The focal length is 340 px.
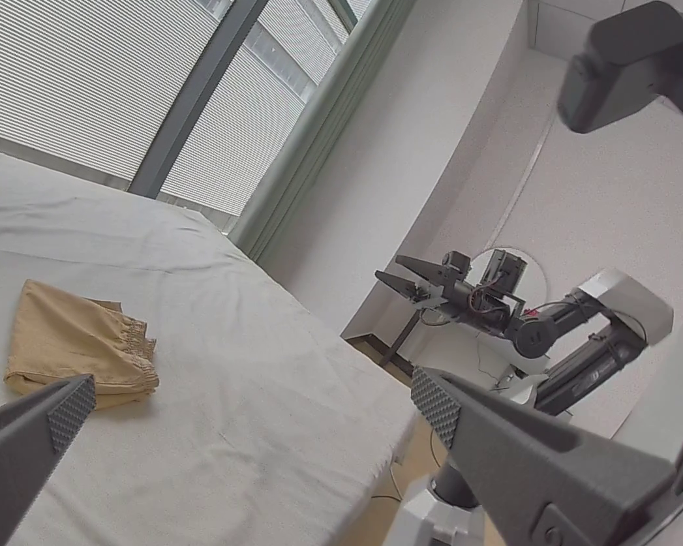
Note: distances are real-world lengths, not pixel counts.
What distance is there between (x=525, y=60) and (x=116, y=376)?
3625mm

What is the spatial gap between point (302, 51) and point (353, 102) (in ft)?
1.82

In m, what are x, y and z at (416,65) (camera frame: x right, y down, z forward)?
(0.613, -1.450, 2.193)

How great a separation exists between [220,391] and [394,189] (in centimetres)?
185.4

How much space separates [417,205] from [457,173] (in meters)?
0.52

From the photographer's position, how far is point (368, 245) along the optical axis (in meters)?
2.26

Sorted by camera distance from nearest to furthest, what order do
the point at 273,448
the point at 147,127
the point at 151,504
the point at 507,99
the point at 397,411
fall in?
the point at 151,504 → the point at 273,448 → the point at 397,411 → the point at 147,127 → the point at 507,99

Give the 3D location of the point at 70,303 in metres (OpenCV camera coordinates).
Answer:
(-0.478, 0.076, 0.485)

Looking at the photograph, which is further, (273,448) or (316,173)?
(316,173)

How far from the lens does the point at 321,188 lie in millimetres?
2356

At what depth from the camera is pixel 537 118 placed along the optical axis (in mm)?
2617

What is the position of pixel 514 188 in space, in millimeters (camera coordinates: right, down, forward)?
(1439, -628, 2678)

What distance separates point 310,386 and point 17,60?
1512 mm

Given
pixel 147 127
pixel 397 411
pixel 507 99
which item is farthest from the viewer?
pixel 507 99

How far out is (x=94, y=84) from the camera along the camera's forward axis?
39.42 inches

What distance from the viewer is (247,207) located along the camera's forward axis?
6.722 feet

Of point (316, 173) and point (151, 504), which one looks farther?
point (316, 173)

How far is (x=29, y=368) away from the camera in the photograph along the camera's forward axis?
0.33 m

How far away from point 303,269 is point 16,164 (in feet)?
6.03

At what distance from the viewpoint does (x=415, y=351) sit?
2800 mm

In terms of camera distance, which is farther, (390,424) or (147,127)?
(147,127)

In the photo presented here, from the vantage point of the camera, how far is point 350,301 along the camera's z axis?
228.7 cm

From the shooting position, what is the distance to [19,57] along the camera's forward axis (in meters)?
0.68
